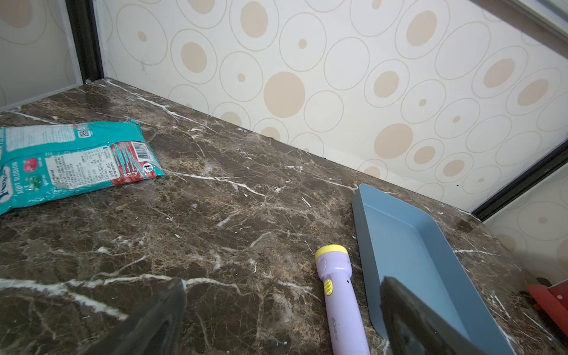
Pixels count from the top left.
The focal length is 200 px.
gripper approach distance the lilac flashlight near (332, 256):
0.123 metres
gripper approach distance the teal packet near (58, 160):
0.153 metres
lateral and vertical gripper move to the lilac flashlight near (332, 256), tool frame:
right: 0.065 metres and down: 0.113 metres
